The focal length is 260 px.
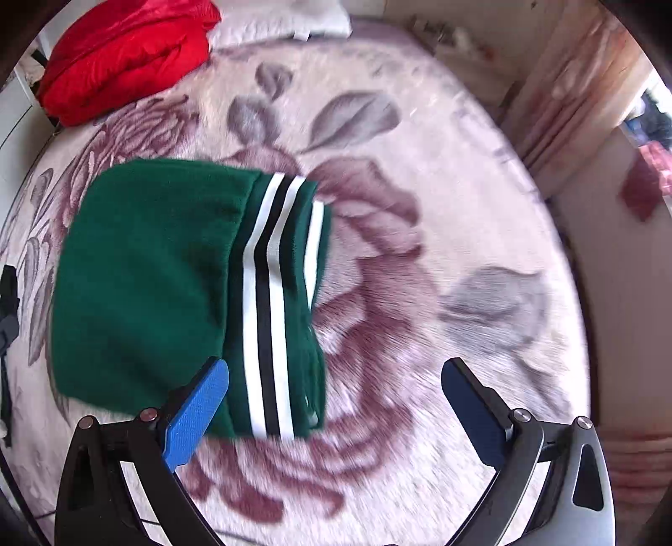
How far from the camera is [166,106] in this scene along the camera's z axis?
0.199 m

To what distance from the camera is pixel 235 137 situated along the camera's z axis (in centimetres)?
19.1

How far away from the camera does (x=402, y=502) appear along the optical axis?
0.116m

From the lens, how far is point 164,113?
0.633ft

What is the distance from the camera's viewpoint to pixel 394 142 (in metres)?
0.220

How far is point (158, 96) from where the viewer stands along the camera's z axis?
0.207m

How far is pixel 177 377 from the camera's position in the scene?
0.117 metres

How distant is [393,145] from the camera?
0.718ft

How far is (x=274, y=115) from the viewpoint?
0.210 m
